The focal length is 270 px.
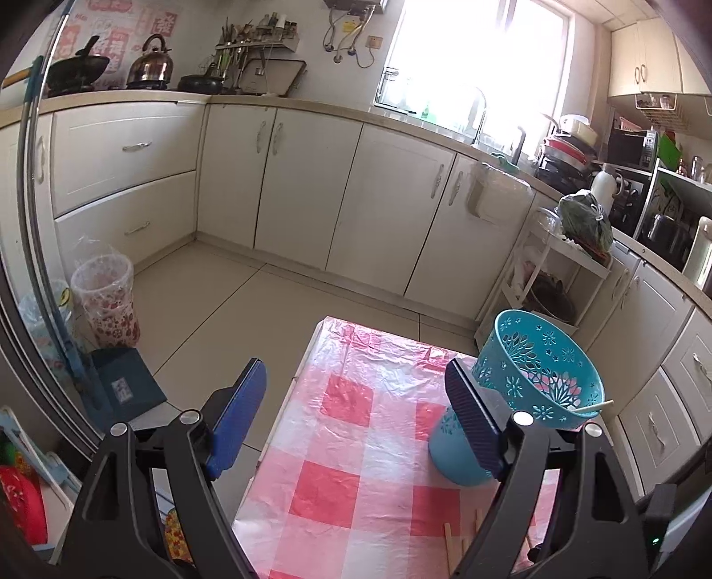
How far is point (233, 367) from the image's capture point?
0.765 m

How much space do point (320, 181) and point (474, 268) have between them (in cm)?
73.4

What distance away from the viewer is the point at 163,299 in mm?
886

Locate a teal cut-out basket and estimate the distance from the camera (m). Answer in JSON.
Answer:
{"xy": [534, 388], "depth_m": 0.143}

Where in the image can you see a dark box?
(125, 388)

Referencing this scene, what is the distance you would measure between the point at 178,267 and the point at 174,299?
237 mm

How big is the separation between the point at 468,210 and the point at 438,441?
3.080 feet

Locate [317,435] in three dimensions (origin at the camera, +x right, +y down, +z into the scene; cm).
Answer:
(-3.6, 14.2, 23.8)

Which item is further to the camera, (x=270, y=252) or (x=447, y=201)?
(x=270, y=252)

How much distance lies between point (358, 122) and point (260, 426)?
1.063 metres

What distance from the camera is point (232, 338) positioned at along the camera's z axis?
85.8 centimetres

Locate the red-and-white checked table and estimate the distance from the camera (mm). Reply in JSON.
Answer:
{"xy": [356, 446], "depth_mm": 240}

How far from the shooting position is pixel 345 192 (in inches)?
41.20

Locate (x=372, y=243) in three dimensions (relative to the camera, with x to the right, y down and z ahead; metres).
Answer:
(0.077, -0.191, 1.131)

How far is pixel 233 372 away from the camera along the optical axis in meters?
0.747

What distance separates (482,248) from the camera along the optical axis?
103.4 cm

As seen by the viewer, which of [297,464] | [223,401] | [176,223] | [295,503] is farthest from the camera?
[176,223]

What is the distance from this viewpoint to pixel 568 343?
0.215 meters

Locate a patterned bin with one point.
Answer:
(105, 303)

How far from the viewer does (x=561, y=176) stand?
1062 mm

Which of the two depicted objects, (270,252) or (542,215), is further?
(270,252)
